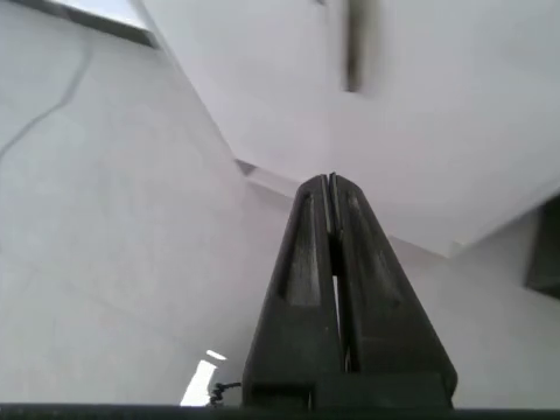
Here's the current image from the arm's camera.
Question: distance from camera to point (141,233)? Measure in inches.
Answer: approximately 38.4 inches

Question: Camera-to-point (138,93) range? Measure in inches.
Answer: approximately 42.9 inches

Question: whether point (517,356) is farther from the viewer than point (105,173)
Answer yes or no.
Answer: no

